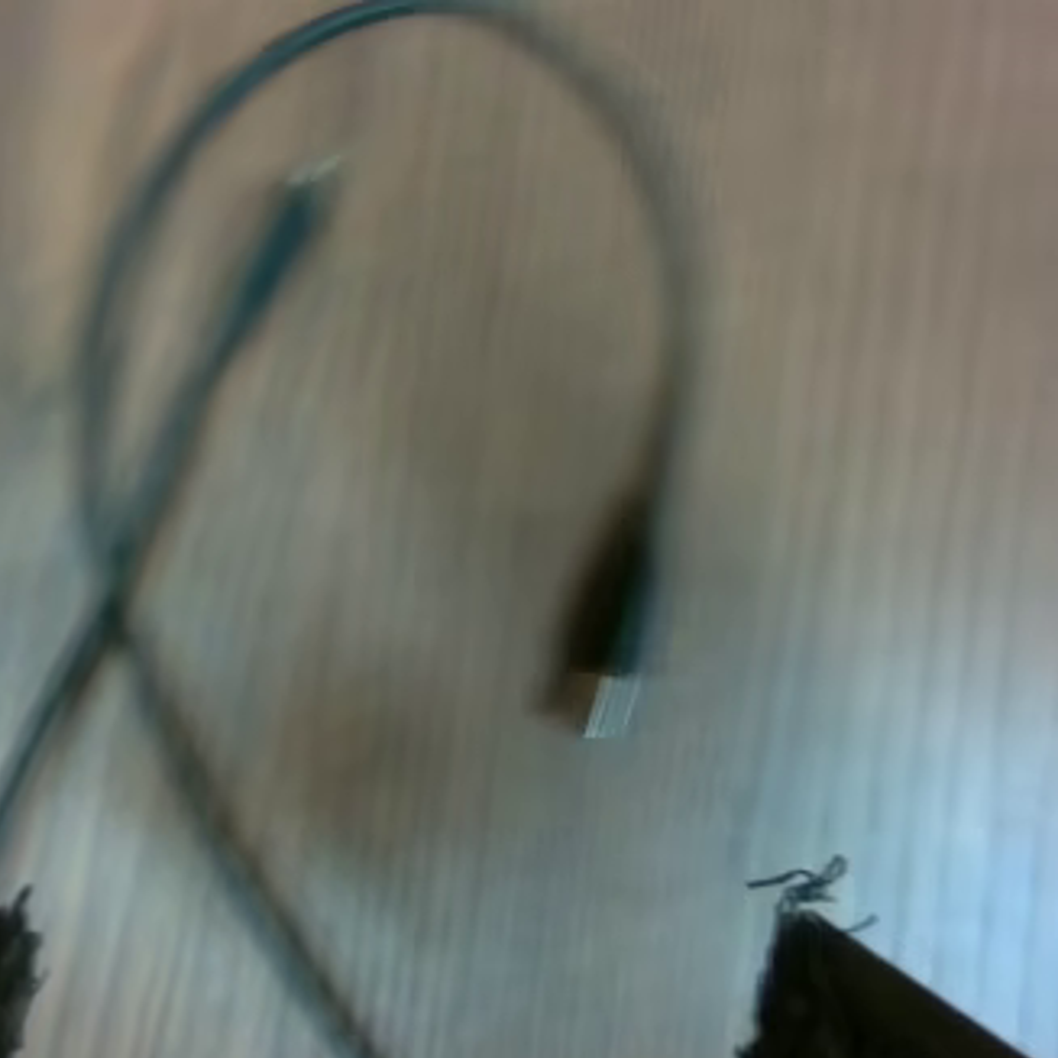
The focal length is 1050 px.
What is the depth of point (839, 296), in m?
0.221
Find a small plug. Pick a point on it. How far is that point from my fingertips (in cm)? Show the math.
Where the fingertips would meet: pixel (402, 963), depth ≈ 9.5 cm
Small plug: pixel (596, 677), depth ≈ 21.8 cm
Ahead = object depth - fingertip depth = 21.8 - 9.5 = 12.3 cm
Right of the fingertips ≈ 4.0 cm
Down from the fingertips ≈ -1.4 cm
Distance = √(ahead² + right² + down²) = √(12.3² + 4.0² + (-1.4)²) = 13.0 cm
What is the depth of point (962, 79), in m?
0.222
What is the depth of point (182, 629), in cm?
21.4
